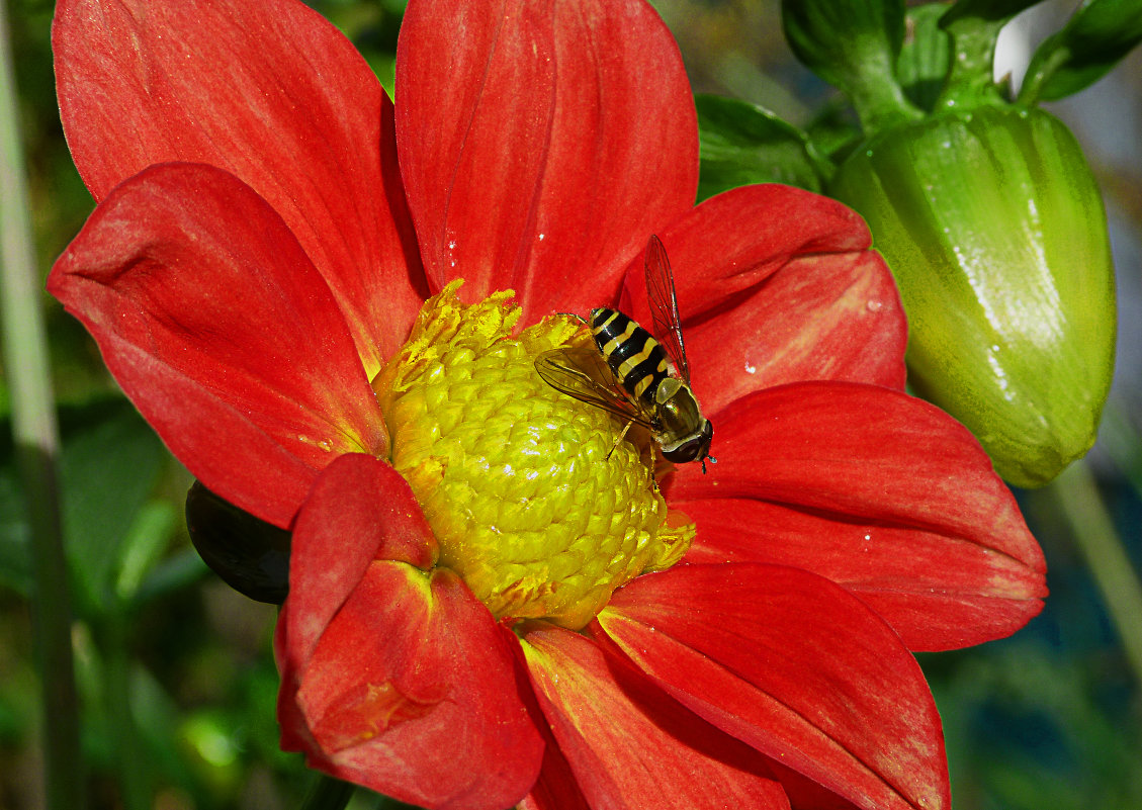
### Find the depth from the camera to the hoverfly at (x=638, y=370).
11.5 cm

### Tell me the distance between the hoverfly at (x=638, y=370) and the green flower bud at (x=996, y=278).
2.4 cm

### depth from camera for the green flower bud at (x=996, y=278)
10.7 cm

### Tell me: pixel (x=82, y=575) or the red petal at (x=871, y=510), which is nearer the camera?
the red petal at (x=871, y=510)

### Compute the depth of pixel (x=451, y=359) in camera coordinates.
10.5 cm

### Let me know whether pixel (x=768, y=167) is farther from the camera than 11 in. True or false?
false

